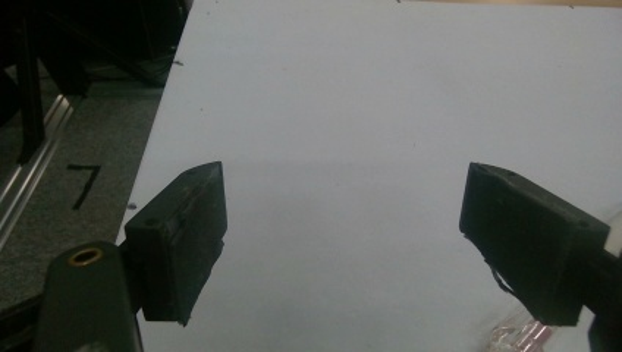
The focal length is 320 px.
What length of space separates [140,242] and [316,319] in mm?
87

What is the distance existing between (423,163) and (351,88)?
0.255ft

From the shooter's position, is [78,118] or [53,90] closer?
[78,118]

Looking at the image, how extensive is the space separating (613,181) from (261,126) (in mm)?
216

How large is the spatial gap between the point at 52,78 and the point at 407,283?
146.1 centimetres

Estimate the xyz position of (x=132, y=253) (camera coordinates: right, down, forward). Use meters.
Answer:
(-0.037, 0.016, 0.065)

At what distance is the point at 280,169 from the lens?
0.578 feet

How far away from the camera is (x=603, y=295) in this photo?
0.201ft

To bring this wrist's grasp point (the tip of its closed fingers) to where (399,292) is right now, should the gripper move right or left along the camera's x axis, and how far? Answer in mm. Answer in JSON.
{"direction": "right", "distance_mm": 29}

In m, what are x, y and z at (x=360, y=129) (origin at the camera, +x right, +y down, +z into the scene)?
(0.031, -0.029, 0.201)

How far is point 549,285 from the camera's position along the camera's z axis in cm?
6.8

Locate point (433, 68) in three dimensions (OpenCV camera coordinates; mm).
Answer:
(98, -87, 254)

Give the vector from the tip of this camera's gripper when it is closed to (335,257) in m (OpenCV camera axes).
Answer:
(0.001, 0.035, 0.035)

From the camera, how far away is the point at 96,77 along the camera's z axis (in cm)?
123.0

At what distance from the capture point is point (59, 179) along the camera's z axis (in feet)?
3.113

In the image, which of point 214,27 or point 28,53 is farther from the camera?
point 28,53

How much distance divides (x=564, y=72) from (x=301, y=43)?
0.223 meters

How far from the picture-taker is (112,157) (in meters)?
1.015

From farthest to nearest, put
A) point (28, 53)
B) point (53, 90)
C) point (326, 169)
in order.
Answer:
point (53, 90)
point (28, 53)
point (326, 169)

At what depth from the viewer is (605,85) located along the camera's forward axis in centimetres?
25.8

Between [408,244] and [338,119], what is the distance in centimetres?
9.2

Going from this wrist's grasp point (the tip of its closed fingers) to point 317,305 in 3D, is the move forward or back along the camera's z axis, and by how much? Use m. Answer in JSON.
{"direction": "forward", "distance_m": 0.021}

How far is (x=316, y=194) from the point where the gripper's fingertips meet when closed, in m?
0.057

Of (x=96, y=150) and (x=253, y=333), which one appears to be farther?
(x=96, y=150)

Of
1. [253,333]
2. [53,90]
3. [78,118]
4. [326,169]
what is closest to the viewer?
[253,333]

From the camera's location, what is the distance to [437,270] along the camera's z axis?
14.6 centimetres

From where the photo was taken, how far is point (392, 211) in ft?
0.539
